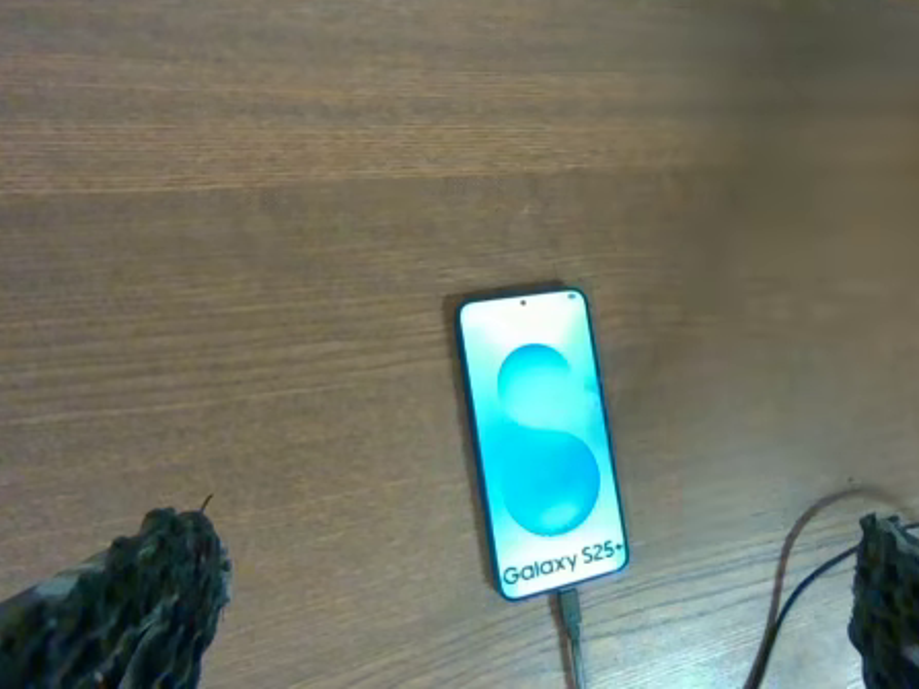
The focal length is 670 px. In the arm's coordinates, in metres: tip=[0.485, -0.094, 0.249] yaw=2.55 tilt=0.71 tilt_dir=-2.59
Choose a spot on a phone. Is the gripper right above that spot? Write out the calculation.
Phone: pixel (533, 546)
Spot straight below the gripper: (371, 471)
Gap right in the image ≈ 0.085 m
Gap up in the image ≈ -0.038 m
Image right, in the arm's axes = (cos(yaw), sin(yaw)) = (cos(2.55), sin(2.55)) = (-0.830, 0.558)
Image up, in the arm's axes = (-sin(yaw), cos(yaw)) = (-0.558, -0.830)
Move = gap right × image right + gap up × image up = 0.085 × (-0.830, 0.558) + (-0.038) × (-0.558, -0.830) = (-0.049, 0.079) m
Goal = tip + move = (0.485, -0.094) + (-0.049, 0.079) = (0.436, -0.015) m
Length of the move = √((-0.049)² + 0.079²) = 0.093 m
Lined up (within 0.02 m)? 0.093 ≥ 0.02, so no
